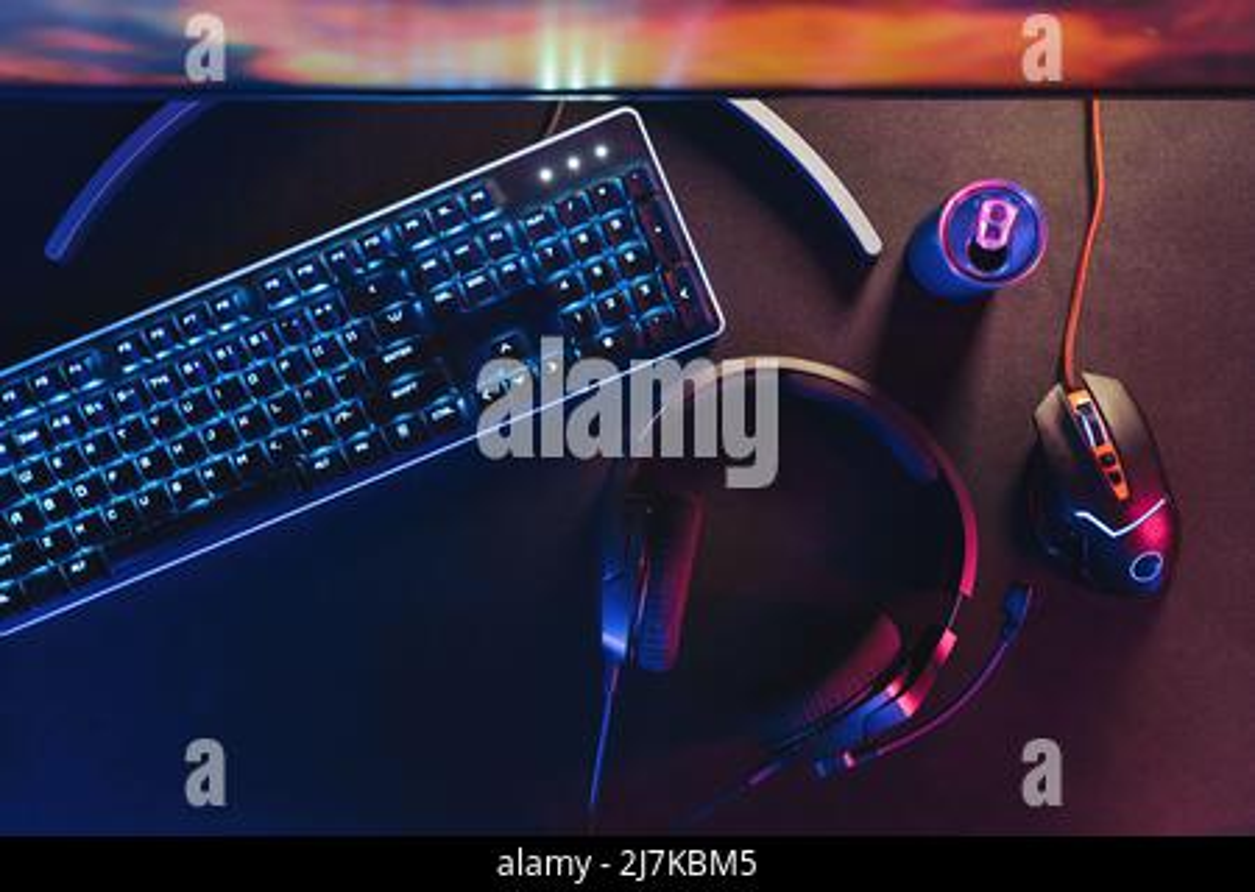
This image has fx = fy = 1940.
the gaming headset, width
(A) 51 mm
(B) 25 mm
(C) 104 mm
(D) 213 mm
D

Jaw opening for the drink can?
(A) 73 mm
(B) 134 mm
(C) 246 mm
A

What is the maximum extent of the headset ear cup located at (667,578)?
(A) 91 mm
(B) 157 mm
A

need width of the gaming mouse
(A) 140 mm
(B) 70 mm
(C) 99 mm
(D) 197 mm
B

